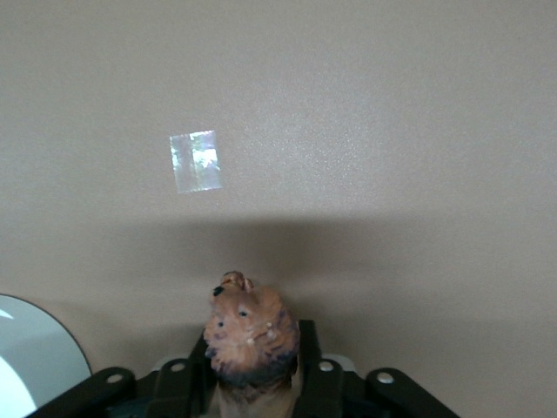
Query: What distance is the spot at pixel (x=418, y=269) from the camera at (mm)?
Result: 173 millimetres.
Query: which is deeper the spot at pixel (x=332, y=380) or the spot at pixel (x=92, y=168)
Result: The spot at pixel (x=92, y=168).
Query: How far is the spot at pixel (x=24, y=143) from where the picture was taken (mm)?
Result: 172 millimetres.
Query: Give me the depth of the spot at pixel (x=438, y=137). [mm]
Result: 169 millimetres.
